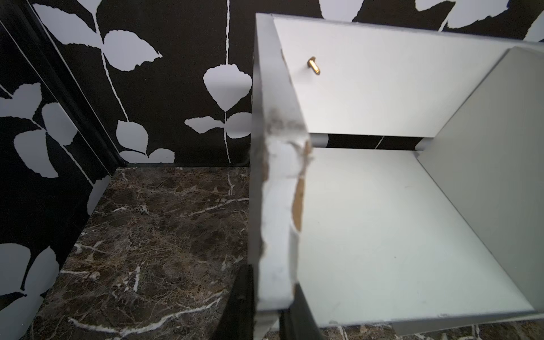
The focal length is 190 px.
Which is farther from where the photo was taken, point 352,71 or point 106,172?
point 106,172

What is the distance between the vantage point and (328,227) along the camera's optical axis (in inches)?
6.17

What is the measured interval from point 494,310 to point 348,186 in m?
0.122

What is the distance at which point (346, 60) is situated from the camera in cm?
14.1

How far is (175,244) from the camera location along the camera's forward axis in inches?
14.87

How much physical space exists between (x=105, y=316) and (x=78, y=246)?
0.143 metres

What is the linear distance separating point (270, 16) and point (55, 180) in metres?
0.485

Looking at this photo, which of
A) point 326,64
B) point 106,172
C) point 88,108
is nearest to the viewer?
point 326,64

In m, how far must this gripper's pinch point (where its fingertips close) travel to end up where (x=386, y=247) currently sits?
0.110

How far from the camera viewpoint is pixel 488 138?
155 mm

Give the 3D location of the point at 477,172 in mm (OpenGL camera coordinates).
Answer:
(178, -6, -161)

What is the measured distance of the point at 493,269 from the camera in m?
0.147

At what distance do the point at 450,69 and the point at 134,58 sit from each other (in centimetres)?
44.9

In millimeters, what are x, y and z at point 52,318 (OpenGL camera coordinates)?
(-327, -219, -290)

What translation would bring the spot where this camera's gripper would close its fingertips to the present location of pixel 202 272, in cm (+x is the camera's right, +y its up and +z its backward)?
(-11.8, -13.4, -25.5)

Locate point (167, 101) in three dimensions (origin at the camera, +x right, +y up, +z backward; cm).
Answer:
(-21.6, 12.9, -41.1)

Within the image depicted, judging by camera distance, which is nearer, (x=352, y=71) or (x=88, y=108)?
(x=352, y=71)

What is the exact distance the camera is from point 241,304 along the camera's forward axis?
69 millimetres

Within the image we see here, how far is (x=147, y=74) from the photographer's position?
1.218 feet

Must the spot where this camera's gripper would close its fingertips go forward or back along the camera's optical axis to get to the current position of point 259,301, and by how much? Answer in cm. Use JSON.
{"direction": "back", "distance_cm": 4.2}

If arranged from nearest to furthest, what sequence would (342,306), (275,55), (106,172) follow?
(275,55) < (342,306) < (106,172)

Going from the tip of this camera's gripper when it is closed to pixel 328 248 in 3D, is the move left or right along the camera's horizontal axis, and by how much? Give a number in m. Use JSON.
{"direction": "right", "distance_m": 0.046}

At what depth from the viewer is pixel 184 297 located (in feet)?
1.057

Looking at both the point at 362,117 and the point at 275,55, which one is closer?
the point at 275,55

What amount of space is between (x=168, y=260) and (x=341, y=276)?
34.0 centimetres

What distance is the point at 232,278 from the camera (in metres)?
0.347

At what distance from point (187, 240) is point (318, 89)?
0.366 meters
